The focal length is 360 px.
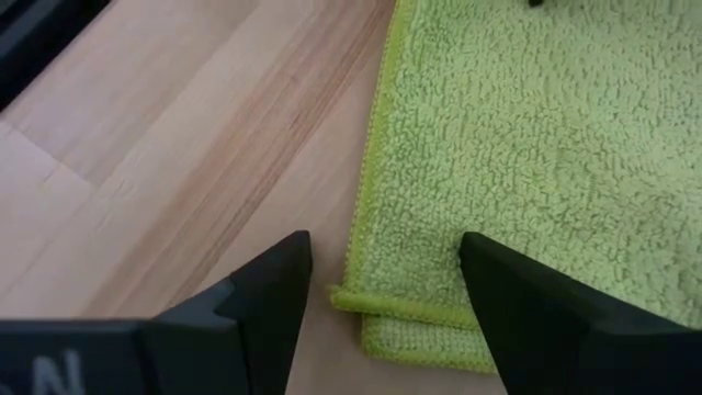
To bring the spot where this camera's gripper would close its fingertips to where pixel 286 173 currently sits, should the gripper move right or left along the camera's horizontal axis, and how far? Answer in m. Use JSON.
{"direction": "left", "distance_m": 0.029}

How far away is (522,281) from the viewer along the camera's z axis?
75 millimetres

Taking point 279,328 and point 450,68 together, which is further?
point 450,68

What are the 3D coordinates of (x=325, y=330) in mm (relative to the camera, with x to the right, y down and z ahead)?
(-7, 37, 100)

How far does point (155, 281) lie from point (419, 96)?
94 mm

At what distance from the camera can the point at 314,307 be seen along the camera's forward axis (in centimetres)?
10.1

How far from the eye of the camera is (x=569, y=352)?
0.197 ft

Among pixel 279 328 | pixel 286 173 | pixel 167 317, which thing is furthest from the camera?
pixel 286 173

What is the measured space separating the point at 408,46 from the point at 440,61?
0.011 meters

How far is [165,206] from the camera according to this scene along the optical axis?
103 mm

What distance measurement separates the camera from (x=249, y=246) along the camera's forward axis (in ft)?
0.331

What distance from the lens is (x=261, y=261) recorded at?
0.084 meters

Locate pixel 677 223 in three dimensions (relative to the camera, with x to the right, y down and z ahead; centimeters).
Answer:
(10.0, 0.8, 10.8)

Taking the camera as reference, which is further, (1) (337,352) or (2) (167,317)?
(1) (337,352)

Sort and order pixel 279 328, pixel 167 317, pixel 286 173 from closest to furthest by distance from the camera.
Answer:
pixel 167 317 → pixel 279 328 → pixel 286 173

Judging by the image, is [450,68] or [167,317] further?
[450,68]

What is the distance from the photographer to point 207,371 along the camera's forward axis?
4.9 centimetres

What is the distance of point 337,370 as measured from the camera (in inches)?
3.89

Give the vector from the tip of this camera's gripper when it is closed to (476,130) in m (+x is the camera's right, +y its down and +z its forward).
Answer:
(0.029, -0.040, 0.002)

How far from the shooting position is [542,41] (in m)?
0.119

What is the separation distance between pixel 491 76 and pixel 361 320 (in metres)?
0.087

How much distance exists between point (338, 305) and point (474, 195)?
5.1cm

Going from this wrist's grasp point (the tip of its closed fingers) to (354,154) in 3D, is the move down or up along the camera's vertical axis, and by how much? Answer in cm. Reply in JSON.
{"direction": "up", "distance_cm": 3.1}

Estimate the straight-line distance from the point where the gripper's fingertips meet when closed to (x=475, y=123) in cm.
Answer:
5.1

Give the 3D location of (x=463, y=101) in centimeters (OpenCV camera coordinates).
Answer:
(3.5, -3.0, 11.3)

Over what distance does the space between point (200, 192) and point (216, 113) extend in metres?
0.025

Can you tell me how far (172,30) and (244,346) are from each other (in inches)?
4.03
